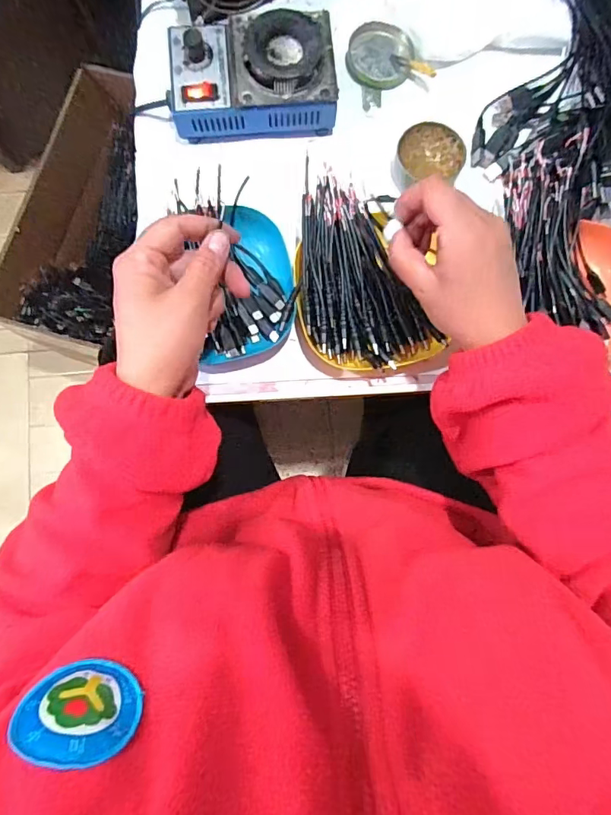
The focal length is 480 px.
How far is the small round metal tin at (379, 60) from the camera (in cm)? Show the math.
Opposite edges: (345, 57), (415, 57)
Actual size ≈ 7.0 cm
Size in the image = 415 − 345 = 70 px
Distance from the camera = focal length × actual size ÷ size in the image = 480 × 7.0 ÷ 70 = 48.0 cm
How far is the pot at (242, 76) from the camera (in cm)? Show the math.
Opposite edges: (169, 76), (336, 76)
Actual size ≈ 15.3 cm
Size in the image = 336 − 169 = 167 px
Distance from the camera = focal length × actual size ÷ size in the image = 480 × 15.3 ÷ 167 = 44.0 cm
